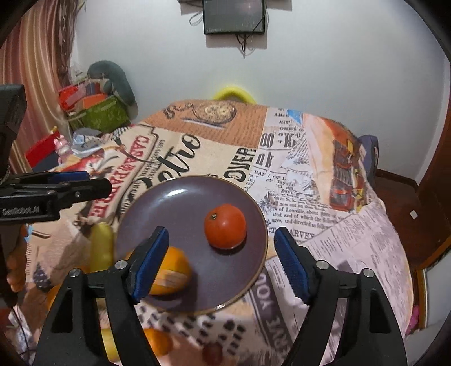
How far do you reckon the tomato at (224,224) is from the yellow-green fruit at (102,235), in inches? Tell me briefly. Estimated: 6.2 in.
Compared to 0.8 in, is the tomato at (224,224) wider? Yep.
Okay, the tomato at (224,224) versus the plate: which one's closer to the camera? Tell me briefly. Should be the tomato.
